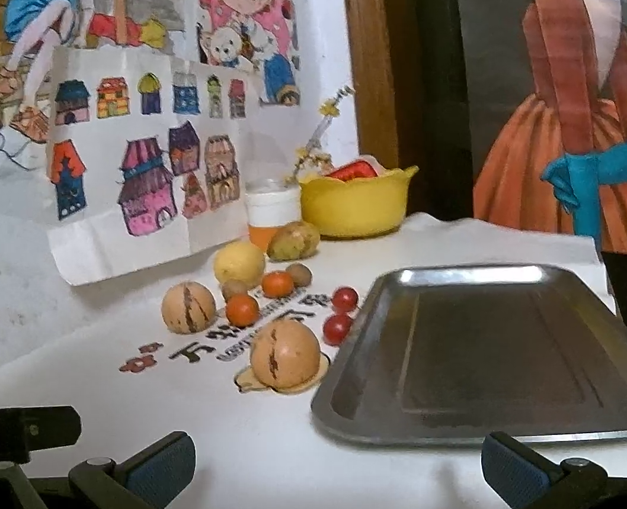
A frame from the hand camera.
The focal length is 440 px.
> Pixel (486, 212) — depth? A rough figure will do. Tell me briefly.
Around 965 millimeters.
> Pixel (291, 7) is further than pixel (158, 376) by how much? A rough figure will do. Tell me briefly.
Approximately 426 millimeters.
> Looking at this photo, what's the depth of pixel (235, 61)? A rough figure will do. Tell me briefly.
It's roughly 625 millimeters from the lens.
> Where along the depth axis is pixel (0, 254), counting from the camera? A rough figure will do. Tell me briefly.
Maybe 344 millimeters.
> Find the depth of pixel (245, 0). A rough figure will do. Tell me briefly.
Looks like 625 millimeters.
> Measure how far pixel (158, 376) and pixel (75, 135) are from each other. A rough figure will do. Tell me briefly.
Looks like 276 millimeters.
